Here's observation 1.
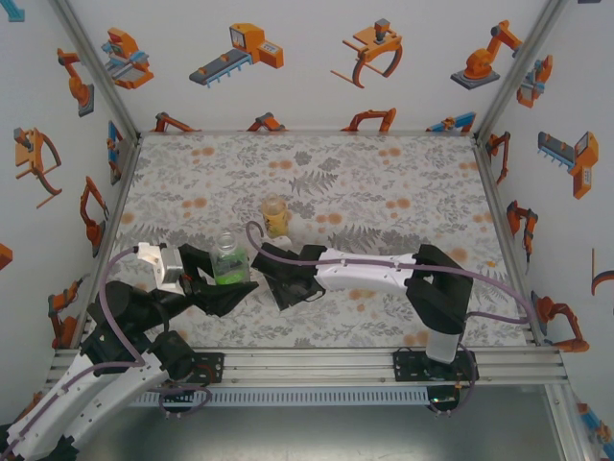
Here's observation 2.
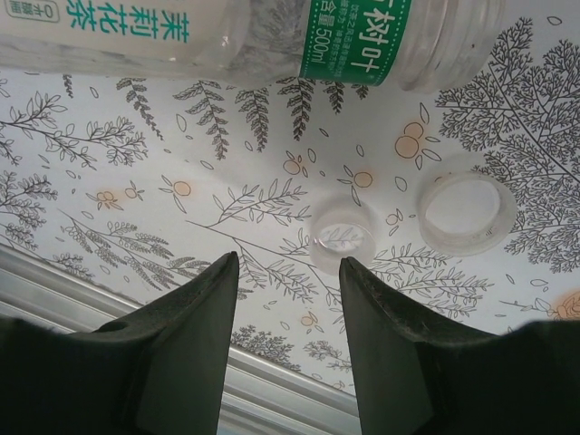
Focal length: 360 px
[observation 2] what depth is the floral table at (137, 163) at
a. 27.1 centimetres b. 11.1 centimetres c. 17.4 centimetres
c
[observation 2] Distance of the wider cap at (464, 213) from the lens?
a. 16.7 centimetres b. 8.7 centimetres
a
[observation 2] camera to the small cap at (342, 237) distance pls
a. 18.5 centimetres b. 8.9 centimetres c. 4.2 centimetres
a
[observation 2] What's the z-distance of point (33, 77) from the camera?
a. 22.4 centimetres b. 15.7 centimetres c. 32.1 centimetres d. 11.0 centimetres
b
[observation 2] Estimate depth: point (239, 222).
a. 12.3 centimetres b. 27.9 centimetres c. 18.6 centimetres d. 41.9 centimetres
c
